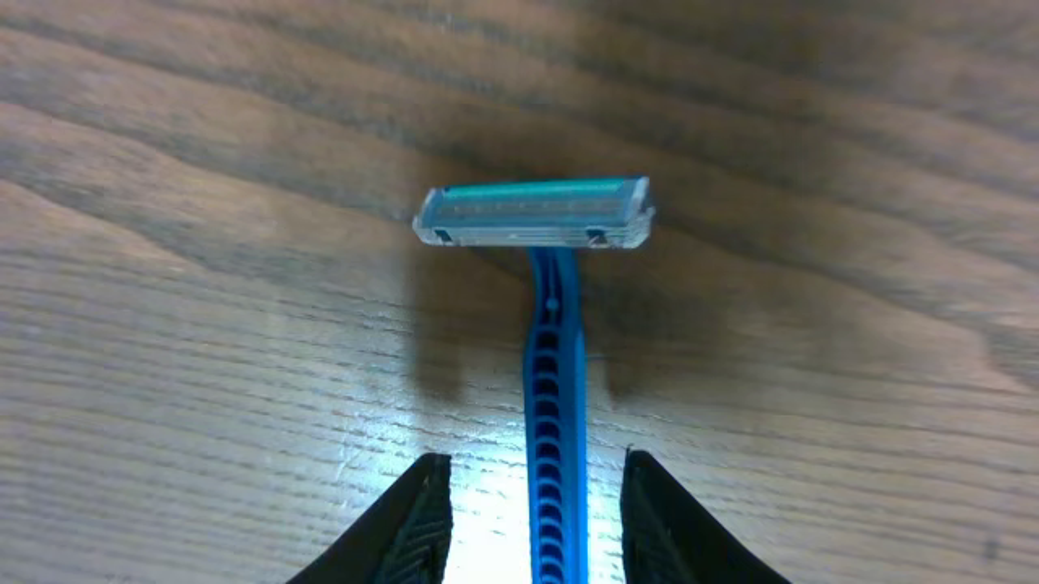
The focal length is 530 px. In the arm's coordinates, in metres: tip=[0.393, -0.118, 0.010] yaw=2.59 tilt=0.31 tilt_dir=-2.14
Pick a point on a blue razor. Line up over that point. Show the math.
Blue razor: pixel (557, 216)
Where the gripper would land: (518, 443)
Offset right in the picture ≈ 0.006 m
Offset up in the picture ≈ 0.047 m
Picture right, in the arm's axes = (cos(yaw), sin(yaw)) = (cos(2.59), sin(2.59)) = (-0.852, 0.524)
Picture up, in the arm's axes = (-sin(yaw), cos(yaw)) = (-0.524, -0.852)
Move = offset right × picture right + offset up × picture up = 0.006 × (-0.852, 0.524) + 0.047 × (-0.524, -0.852) = (-0.030, -0.037) m
Goal = tip + move = (0.393, -0.118) + (-0.030, -0.037) = (0.363, -0.155) m
Distance to move = √((-0.030)² + (-0.037)²) = 0.048 m
Already lined up (within 0.02 m)? 0.048 ≥ 0.02, so no
